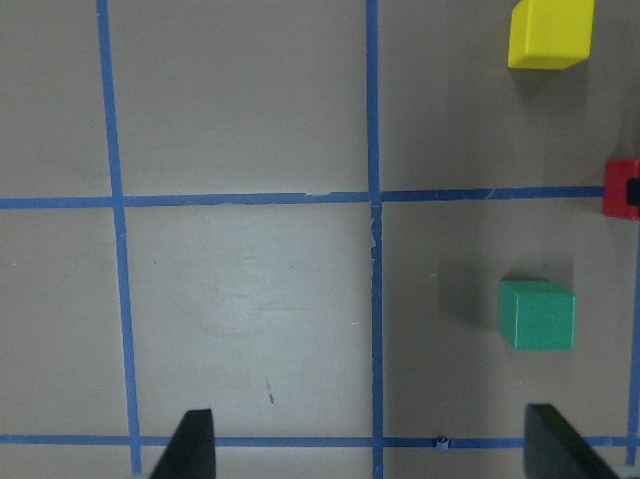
What distance is the point at x=606, y=26 from the camera at? Use a full sentence.
The z-distance from the camera to the point at x=606, y=26 is 428 millimeters.
Less than 300 millimeters between the lens and the point at x=358, y=244?
No
What distance separates the point at x=606, y=26 from the point at x=125, y=367? Use a full sentence.
Going straight from the point at x=606, y=26 to the point at x=125, y=367 covers 534 millimeters.
